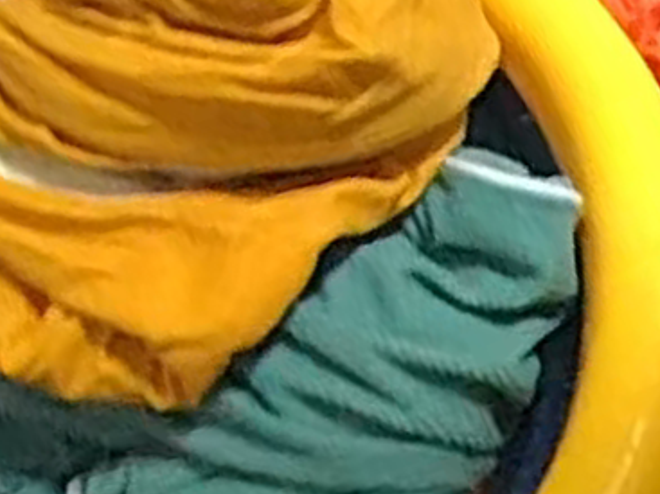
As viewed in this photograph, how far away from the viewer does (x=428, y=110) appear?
32.4 centimetres

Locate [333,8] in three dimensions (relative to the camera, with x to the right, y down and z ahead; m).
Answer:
(0.001, -0.050, 0.296)

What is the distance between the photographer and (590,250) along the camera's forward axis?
360 millimetres

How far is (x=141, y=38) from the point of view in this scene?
0.312 metres

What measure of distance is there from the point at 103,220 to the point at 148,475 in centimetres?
7.2

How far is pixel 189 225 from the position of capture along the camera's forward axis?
32.1cm

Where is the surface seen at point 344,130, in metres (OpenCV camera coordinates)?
(0.003, -0.026, 0.316)

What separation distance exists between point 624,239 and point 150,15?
136 millimetres

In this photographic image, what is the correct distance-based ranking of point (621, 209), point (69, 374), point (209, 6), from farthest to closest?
point (621, 209), point (69, 374), point (209, 6)

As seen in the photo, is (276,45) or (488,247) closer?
(276,45)

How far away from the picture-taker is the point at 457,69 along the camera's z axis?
1.075ft

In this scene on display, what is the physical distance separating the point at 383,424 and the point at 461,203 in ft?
0.185

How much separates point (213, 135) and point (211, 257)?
0.091 ft

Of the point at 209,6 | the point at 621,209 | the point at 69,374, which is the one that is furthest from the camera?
the point at 621,209

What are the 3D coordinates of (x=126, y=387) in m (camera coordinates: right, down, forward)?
(-0.049, 0.034, 0.332)

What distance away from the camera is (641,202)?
14.45 inches

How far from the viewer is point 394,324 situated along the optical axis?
336 mm

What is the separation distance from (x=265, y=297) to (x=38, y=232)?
2.21 inches

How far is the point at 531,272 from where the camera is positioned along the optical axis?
0.345 metres

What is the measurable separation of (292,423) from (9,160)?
94 mm

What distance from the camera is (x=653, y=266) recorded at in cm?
36.1

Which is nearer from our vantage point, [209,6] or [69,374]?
[209,6]
